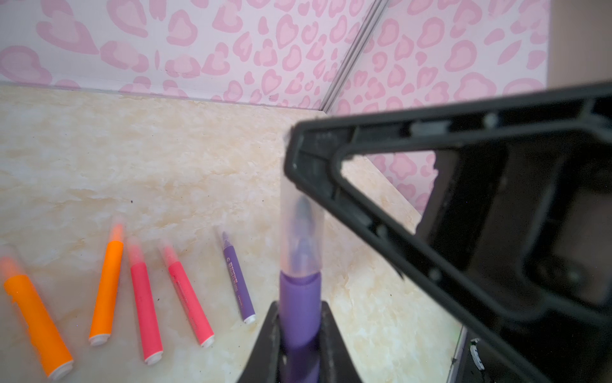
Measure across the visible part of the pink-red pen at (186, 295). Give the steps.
Real span ≈ 13.9 cm
Endpoints: (161, 240), (209, 345)
Apparent span = √((209 − 161)² + (345 − 240)²) = 115 px
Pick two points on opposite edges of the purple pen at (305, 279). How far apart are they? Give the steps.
Real span ≈ 1.4 cm
Endpoints: (279, 279), (321, 280)
Apparent span = √((321 − 279)² + (280 − 279)²) = 42 px
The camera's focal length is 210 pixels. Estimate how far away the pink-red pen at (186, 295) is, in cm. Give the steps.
Distance from the camera = focal length × real span ÷ apparent span = 210 × 13.9 ÷ 115 = 25.4 cm
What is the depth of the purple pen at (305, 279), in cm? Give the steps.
Distance from the camera = focal length × real span ÷ apparent span = 210 × 1.4 ÷ 42 = 7.0 cm
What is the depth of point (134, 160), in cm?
34.6
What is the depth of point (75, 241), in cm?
24.6
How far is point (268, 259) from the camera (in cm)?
34.1
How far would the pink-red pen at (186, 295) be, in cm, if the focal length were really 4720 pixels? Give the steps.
Distance from the camera = focal length × real span ÷ apparent span = 4720 × 13.9 ÷ 115 = 570.5 cm
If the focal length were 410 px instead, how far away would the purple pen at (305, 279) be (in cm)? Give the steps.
Distance from the camera = focal length × real span ÷ apparent span = 410 × 1.4 ÷ 42 = 13.7 cm
